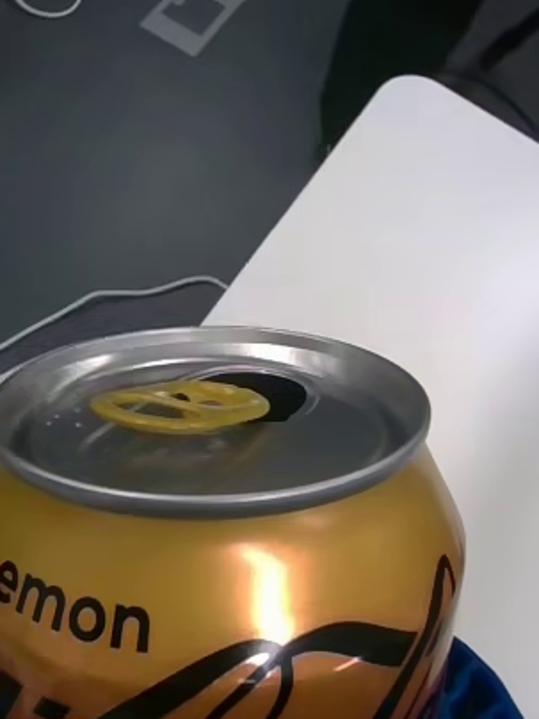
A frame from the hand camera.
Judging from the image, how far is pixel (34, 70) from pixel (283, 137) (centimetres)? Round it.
~58 cm.
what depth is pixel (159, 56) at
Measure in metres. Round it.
~1.63 m.
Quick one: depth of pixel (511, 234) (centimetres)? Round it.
~63 cm.
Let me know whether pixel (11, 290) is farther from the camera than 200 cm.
Nope.
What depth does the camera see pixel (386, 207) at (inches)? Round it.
~24 in.
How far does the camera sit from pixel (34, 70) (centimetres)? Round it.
~156 cm.
